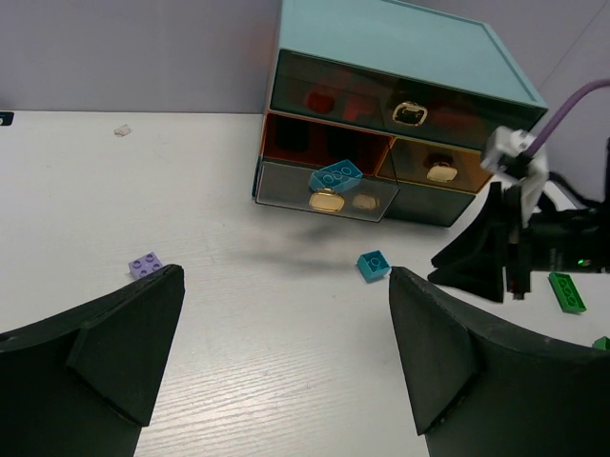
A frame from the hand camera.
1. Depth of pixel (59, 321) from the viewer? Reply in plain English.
Pixel (59, 321) appears at a camera distance of 88 mm.
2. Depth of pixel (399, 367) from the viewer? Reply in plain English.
Pixel (399, 367) appears at a camera distance of 448 mm.
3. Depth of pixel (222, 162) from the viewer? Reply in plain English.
Pixel (222, 162) appears at a camera distance of 604 mm.
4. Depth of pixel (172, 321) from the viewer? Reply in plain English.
Pixel (172, 321) appears at a camera distance of 139 mm.
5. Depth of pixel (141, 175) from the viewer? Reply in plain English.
Pixel (141, 175) appears at a camera distance of 549 mm.
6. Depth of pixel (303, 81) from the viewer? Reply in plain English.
Pixel (303, 81) appears at a camera distance of 417 mm.
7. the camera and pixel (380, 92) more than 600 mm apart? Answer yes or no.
No.
